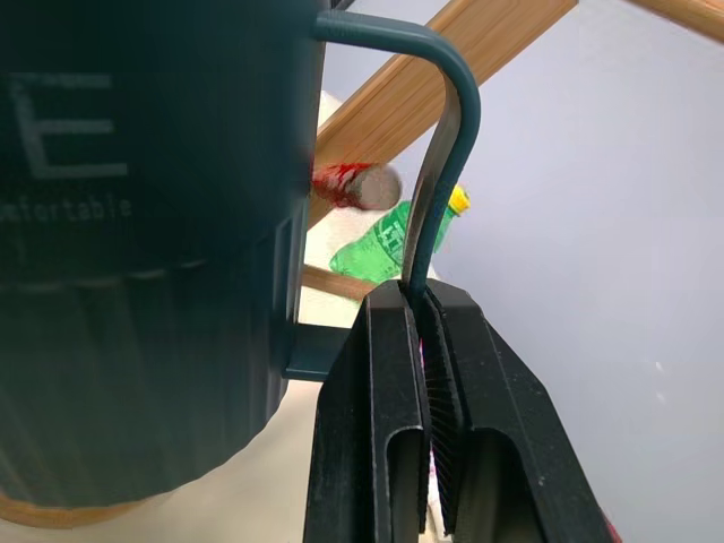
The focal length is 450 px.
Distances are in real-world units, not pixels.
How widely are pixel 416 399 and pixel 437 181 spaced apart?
37 mm

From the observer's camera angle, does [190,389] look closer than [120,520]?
Yes

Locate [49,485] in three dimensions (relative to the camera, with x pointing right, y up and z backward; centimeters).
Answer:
(-5.9, -4.1, -8.5)

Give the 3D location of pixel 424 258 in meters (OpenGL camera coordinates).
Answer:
(0.013, 0.002, -0.084)

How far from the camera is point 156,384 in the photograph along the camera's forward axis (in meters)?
0.073

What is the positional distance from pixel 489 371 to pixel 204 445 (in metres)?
0.062

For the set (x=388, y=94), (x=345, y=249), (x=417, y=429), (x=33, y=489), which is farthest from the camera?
(x=345, y=249)

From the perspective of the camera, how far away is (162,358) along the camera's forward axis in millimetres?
71

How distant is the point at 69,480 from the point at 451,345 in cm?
7.7

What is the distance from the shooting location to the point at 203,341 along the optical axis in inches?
2.84

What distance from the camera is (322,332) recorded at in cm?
11.4

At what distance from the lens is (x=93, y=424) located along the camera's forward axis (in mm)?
75

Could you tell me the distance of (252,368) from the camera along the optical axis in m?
0.085

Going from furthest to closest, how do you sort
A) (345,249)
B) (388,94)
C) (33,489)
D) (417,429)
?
(345,249) > (388,94) > (33,489) > (417,429)

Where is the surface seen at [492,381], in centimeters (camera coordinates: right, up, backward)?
(1.9, -1.6, -6.3)

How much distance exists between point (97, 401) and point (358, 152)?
0.109m

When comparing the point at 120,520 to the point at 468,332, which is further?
the point at 120,520

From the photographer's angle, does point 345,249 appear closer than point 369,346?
No

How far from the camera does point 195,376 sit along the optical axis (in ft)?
0.250

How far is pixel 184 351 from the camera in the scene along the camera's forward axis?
72 mm

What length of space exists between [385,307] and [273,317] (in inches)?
0.83

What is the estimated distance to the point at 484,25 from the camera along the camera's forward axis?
0.132m
